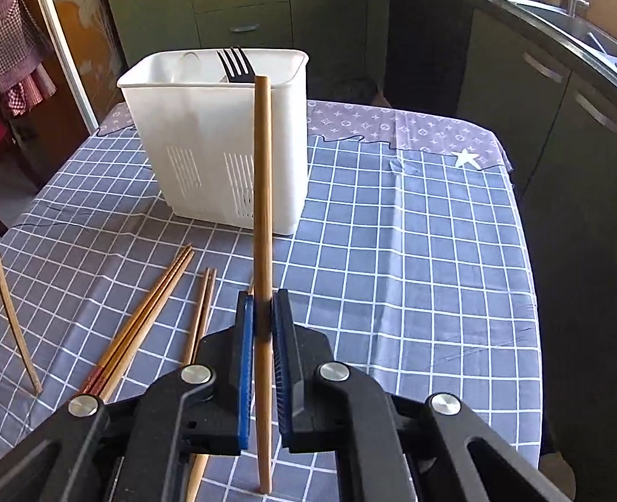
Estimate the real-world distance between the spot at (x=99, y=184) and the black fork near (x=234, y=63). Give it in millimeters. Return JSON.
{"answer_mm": 253}
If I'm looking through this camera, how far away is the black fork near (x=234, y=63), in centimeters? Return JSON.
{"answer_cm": 25.7}
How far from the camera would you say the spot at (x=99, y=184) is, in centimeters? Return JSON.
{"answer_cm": 39.0}
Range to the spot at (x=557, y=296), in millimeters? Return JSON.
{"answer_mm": 745}
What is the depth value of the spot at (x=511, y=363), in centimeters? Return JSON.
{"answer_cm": 25.6}
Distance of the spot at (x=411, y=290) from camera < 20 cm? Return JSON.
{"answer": false}
